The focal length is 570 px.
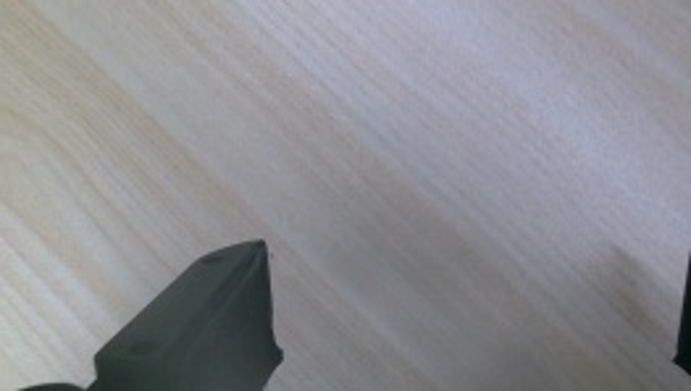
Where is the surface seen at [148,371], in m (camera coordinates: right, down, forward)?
(-0.022, 0.020, 0.066)

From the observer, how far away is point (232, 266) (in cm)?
8.9

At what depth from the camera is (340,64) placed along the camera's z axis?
0.132m

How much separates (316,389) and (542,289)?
2.18 inches

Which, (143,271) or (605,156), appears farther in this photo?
(143,271)

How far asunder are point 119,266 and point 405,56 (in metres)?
0.082

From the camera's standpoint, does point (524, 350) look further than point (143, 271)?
No

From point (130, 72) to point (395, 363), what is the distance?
9.1 cm

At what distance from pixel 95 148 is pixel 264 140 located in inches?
1.60

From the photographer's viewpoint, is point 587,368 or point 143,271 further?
point 143,271

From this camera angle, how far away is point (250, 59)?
0.137m

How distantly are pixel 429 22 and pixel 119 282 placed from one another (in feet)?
0.305

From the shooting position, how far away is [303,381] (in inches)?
5.09

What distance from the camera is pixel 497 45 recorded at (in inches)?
4.90

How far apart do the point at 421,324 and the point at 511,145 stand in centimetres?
4.4

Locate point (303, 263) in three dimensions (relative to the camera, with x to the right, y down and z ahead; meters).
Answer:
(-0.009, 0.016, 0.131)

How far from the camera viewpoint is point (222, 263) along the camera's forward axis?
0.299 feet

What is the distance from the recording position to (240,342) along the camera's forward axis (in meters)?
0.086

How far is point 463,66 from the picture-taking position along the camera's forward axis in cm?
12.6

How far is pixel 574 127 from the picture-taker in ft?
0.392

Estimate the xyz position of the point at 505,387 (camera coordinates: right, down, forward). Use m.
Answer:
(0.035, 0.042, 0.119)
